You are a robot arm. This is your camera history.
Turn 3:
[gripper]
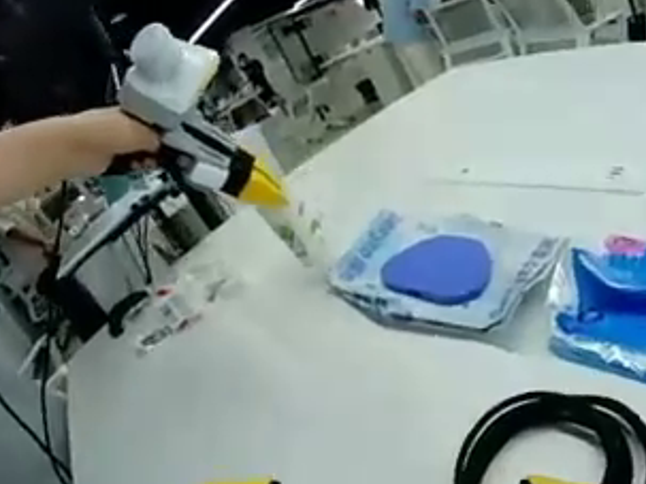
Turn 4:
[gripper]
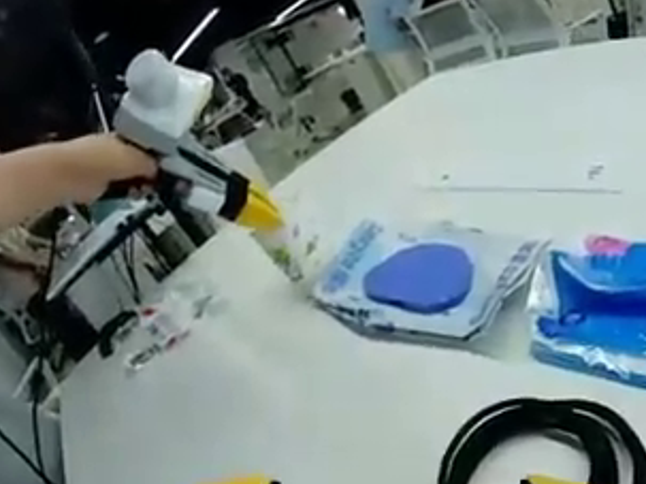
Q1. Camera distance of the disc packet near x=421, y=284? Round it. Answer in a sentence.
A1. The camera is separated from the disc packet near x=421, y=284 by 0.36 m.

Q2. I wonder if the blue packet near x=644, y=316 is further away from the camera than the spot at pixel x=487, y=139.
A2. No

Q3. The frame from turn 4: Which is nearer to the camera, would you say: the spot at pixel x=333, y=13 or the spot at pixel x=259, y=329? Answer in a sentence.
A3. Comparing the spot at pixel x=333, y=13 with the spot at pixel x=259, y=329, the nearer to the camera is the spot at pixel x=259, y=329.

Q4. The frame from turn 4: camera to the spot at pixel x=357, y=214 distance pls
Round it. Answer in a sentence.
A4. The range from the camera to the spot at pixel x=357, y=214 is 0.60 m.

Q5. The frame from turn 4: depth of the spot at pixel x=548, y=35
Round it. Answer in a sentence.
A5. The distance from the camera to the spot at pixel x=548, y=35 is 1.90 m.

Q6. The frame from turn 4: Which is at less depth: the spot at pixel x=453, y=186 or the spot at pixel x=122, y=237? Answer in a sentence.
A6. Comparing the spot at pixel x=453, y=186 with the spot at pixel x=122, y=237, the nearer to the camera is the spot at pixel x=453, y=186.

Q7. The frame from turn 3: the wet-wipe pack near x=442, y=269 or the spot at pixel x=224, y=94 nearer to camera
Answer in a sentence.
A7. Of the wet-wipe pack near x=442, y=269 and the spot at pixel x=224, y=94, nearest the camera position is the wet-wipe pack near x=442, y=269.

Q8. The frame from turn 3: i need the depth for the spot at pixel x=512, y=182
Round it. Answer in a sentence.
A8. The distance between the lens and the spot at pixel x=512, y=182 is 0.45 m.

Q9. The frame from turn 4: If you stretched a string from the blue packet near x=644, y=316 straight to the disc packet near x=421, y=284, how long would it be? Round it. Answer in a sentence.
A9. The disc packet near x=421, y=284 lies at a distance from the blue packet near x=644, y=316 of about 0.18 m.

